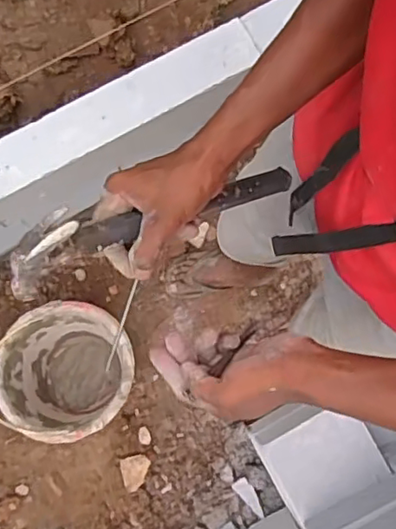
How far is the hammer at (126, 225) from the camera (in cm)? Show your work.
Edge pixels: (11, 288), (286, 170)
Actual span across the view ≈ 27.2 cm
Span in pixels = √((286 - 11)² + (288 - 170)²) = 299 px
Focal length ≈ 590 px
Distance = focal length × actual span / span in pixels = 590 × 27.2 / 299 = 53.7 cm
